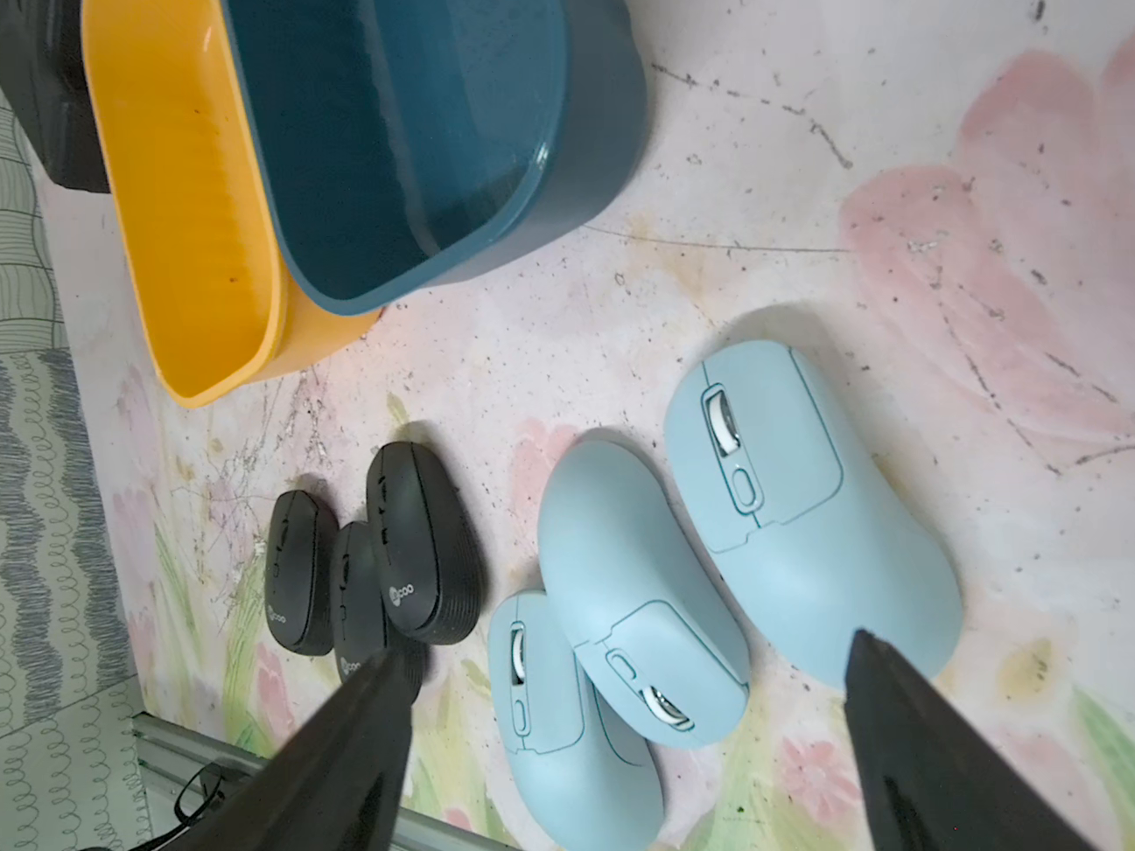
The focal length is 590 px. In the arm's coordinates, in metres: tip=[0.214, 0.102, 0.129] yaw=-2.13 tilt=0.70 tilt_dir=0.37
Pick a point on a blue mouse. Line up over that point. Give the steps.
Blue mouse: at (826, 560)
Spot straight below the gripper: (796, 524)
Offset right in the image ≈ 0.009 m
Offset up in the image ≈ -0.009 m
Image right, in the arm's axes = (cos(yaw), sin(yaw)) = (cos(-2.13), sin(-2.13)) = (-0.531, -0.848)
Image up, in the arm's axes = (-sin(yaw), cos(yaw)) = (0.848, -0.531)
Move = offset right × image right + offset up × image up = 0.009 × (-0.531, -0.848) + (-0.009) × (0.848, -0.531) = (-0.012, -0.003) m
Target = tip + move = (0.214, 0.102) + (-0.012, -0.003) = (0.202, 0.099) m
Distance to move = √((-0.012)² + (-0.003)²) = 0.012 m
Lined up before the move (within 0.02 m)? 0.012 < 0.02, so yes
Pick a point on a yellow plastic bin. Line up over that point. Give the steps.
Yellow plastic bin: at (231, 319)
Spot straight below the gripper: (796, 524)
Offset right in the image ≈ -0.355 m
Offset up in the image ≈ 0.047 m
Image right, in the arm's axes = (cos(yaw), sin(yaw)) = (cos(-2.13), sin(-2.13)) = (-0.531, -0.848)
Image up, in the arm's axes = (-sin(yaw), cos(yaw)) = (0.848, -0.531)
Move = offset right × image right + offset up × image up = -0.355 × (-0.531, -0.848) + 0.047 × (0.848, -0.531) = (0.228, 0.276) m
Target = tip + move = (0.214, 0.102) + (0.228, 0.276) = (0.442, 0.378) m
Distance to move = √(0.228² + 0.276²) = 0.358 m
Lined up before the move (within 0.02 m)? 0.358 ≥ 0.02, so no
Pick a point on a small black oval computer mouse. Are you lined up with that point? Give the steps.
Small black oval computer mouse: at (365, 632)
Spot straight below the gripper: (796, 524)
Offset right in the image ≈ -0.232 m
Offset up in the image ≈ -0.106 m
Image right, in the arm's axes = (cos(yaw), sin(yaw)) = (cos(-2.13), sin(-2.13)) = (-0.531, -0.848)
Image up, in the arm's axes = (-sin(yaw), cos(yaw)) = (0.848, -0.531)
Move = offset right × image right + offset up × image up = -0.232 × (-0.531, -0.848) + (-0.106) × (0.848, -0.531) = (0.033, 0.253) m
Target = tip + move = (0.214, 0.102) + (0.033, 0.253) = (0.247, 0.355) m
Distance to move = √(0.033² + 0.253²) = 0.255 m
Lined up (within 0.02 m)? 0.255 ≥ 0.02, so no
